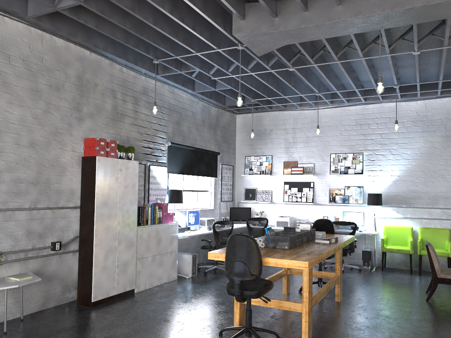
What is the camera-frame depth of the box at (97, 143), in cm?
551.6
